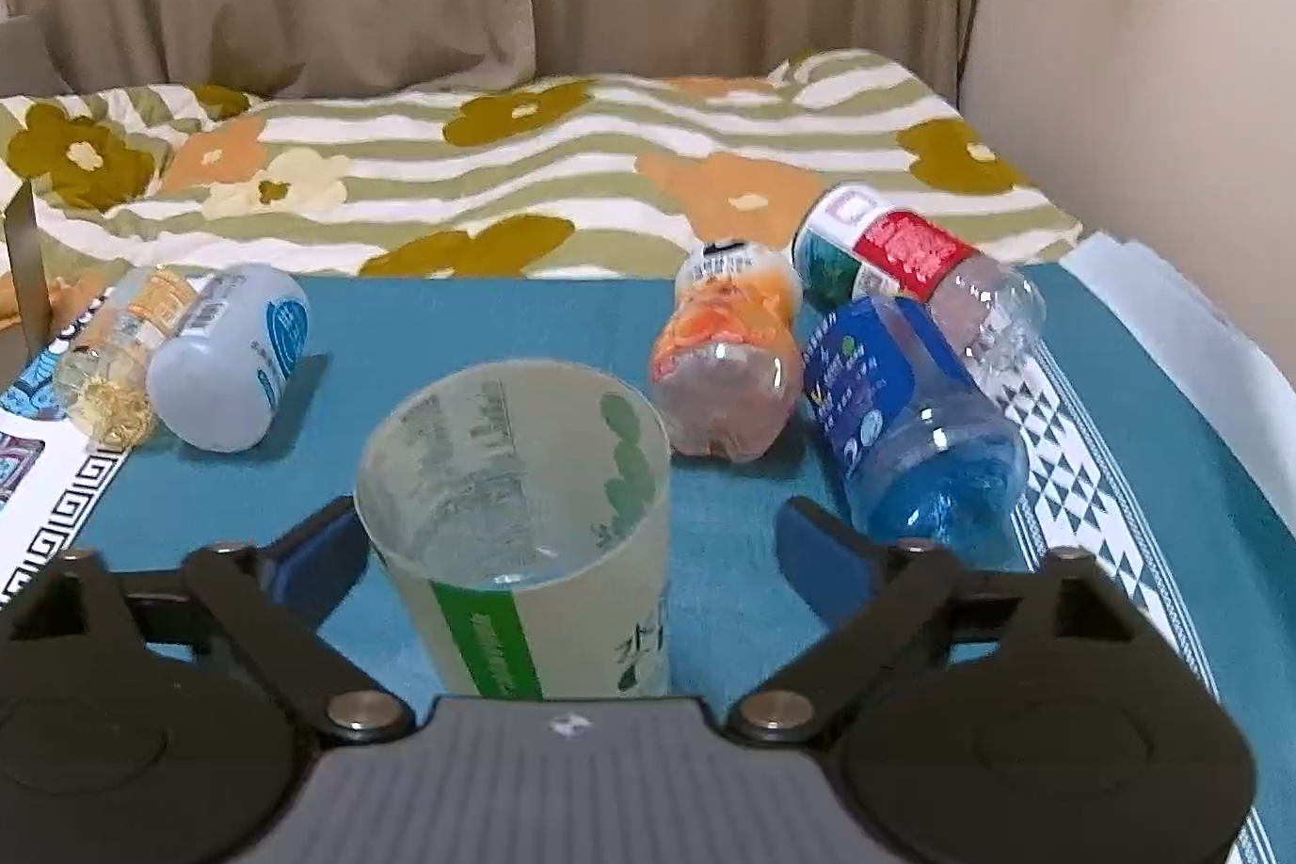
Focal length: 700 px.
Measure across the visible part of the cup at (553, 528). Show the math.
Real size ~ 5.2 cm
Opposite edges: (367, 531), (671, 527)
Size in the image = sqrt((671 - 367)**2 + (531 - 527)**2) = 304 px
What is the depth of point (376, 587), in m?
0.230
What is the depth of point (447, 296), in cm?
37.7
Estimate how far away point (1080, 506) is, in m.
0.224
